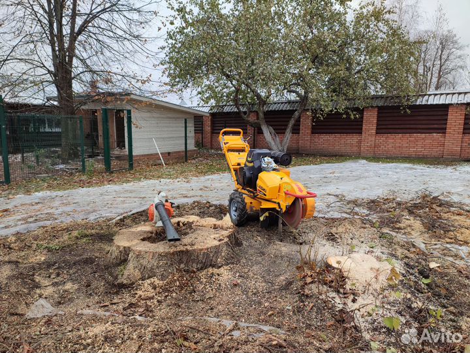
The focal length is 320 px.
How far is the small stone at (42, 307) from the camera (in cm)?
271.7
